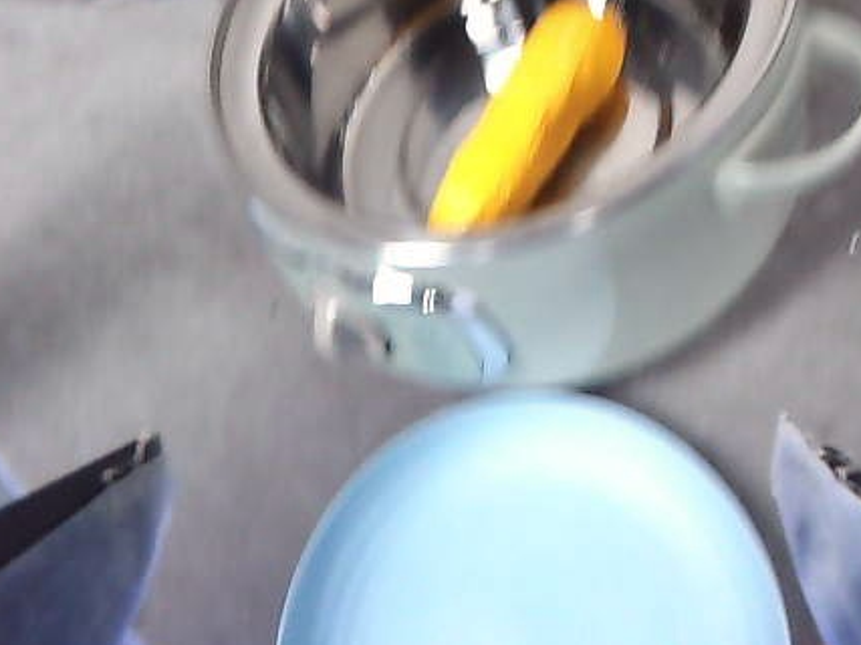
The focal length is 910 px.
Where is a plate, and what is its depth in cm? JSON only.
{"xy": [533, 591], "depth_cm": 37.2}
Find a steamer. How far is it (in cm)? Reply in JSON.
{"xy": [624, 289], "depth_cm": 33.2}
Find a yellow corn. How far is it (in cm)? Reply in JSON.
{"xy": [527, 109], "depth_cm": 38.6}
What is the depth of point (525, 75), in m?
0.39
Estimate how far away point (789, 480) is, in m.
0.13
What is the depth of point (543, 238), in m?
0.30
